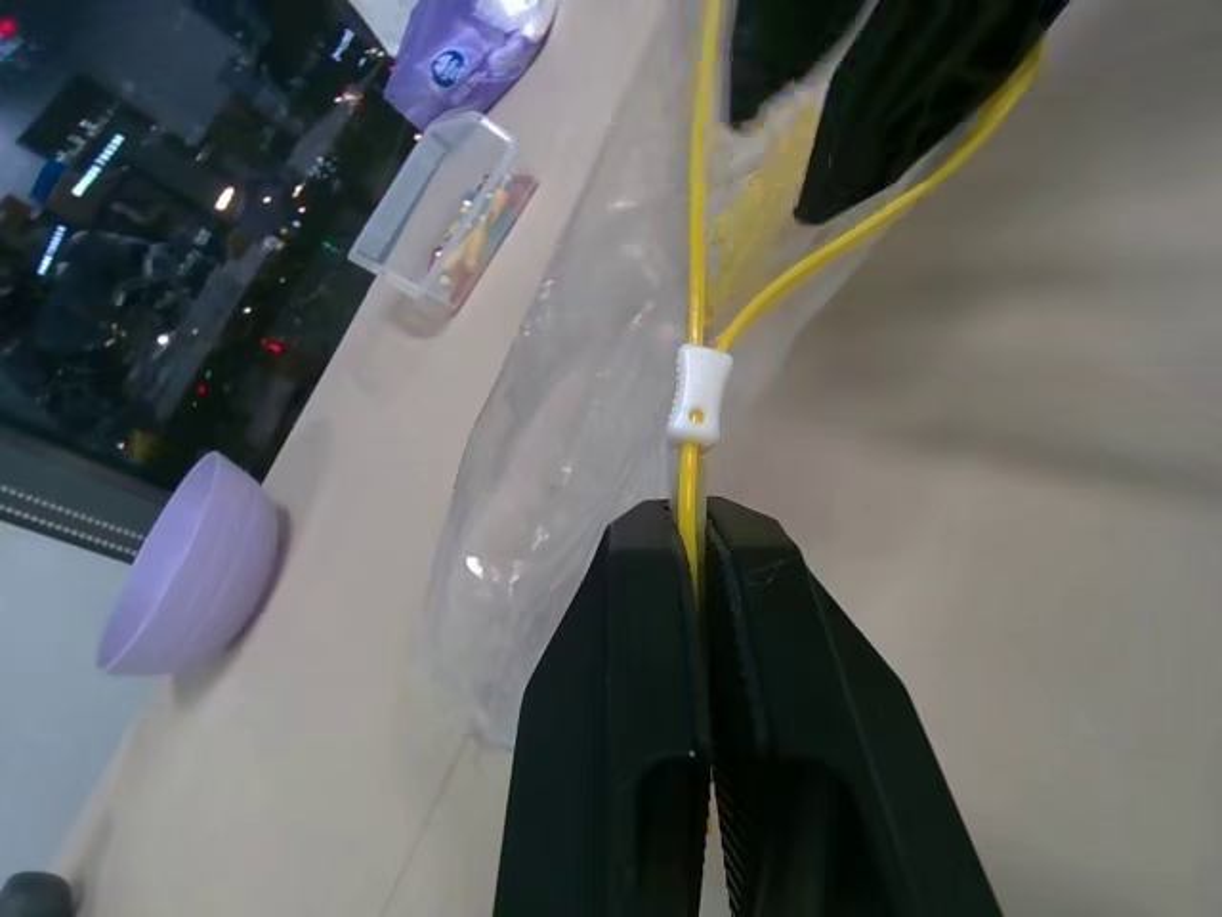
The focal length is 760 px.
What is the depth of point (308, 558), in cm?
40.4
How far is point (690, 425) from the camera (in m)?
0.092
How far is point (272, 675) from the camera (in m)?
0.367
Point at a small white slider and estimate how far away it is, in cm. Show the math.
Pixel: (707, 367)
Opposite edges: (691, 442), (707, 348)
Span in pixels = √((707 − 691)² + (442 − 348)²) = 95 px
True span ≈ 1.2 cm
Distance from the camera = focal length × true span ÷ span in pixels = 760 × 1.2 ÷ 95 = 9.6 cm
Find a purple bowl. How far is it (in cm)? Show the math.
Pixel: (201, 574)
Opposite edges: (147, 673), (252, 480)
Span in pixels = √((252 − 147)² + (673 − 480)²) = 220 px
True span ≈ 11.4 cm
Distance from the camera = focal length × true span ÷ span in pixels = 760 × 11.4 ÷ 220 = 39.4 cm
